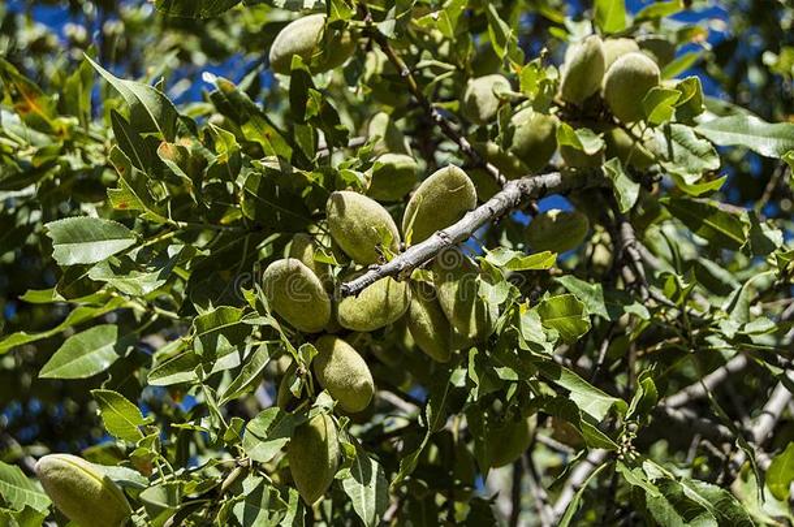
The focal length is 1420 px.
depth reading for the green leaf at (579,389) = 0.579 meters
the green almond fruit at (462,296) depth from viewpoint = 0.570 meters
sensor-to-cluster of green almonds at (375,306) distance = 0.555 meters
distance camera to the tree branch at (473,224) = 0.568 meters
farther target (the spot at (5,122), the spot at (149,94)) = The spot at (5,122)
